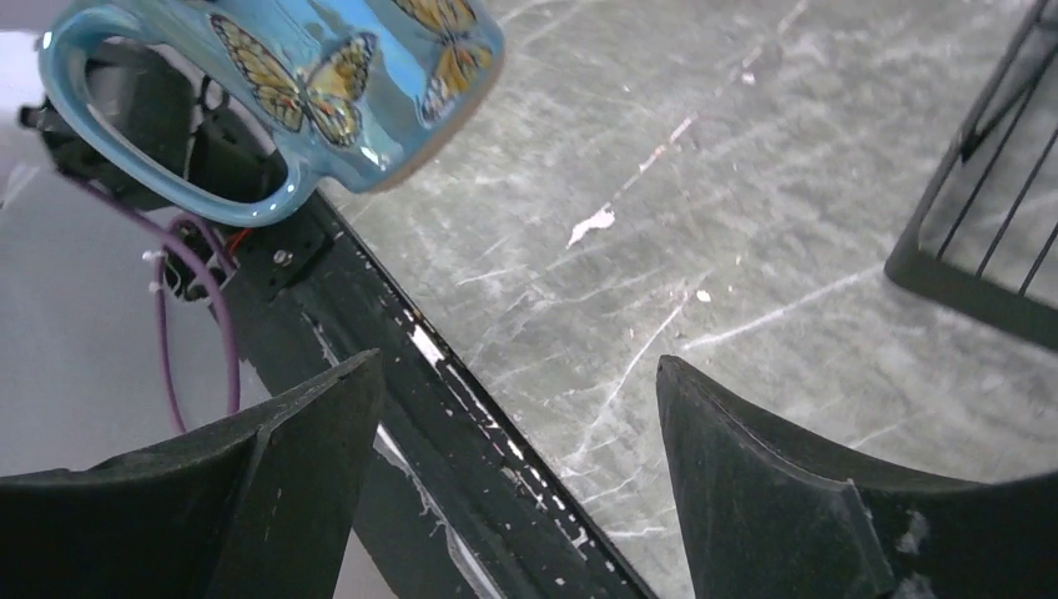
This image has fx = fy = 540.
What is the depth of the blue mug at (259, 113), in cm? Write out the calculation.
Real span ≈ 12.9 cm
Edges: (59, 113), (472, 113)
Apparent span = 472 − 59 = 413 px
Distance = focal length × real span / apparent span = 540 × 12.9 / 413 = 16.9 cm
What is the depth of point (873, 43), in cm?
31.7
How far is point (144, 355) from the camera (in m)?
0.445
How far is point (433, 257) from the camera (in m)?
0.381
